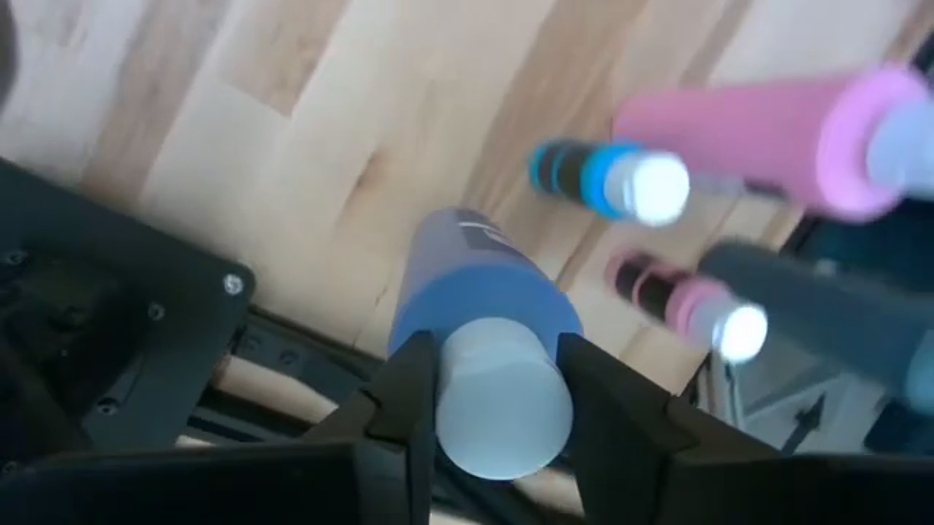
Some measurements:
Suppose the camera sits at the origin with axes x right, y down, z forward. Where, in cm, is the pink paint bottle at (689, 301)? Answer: (10.9, 1.7, 23.3)
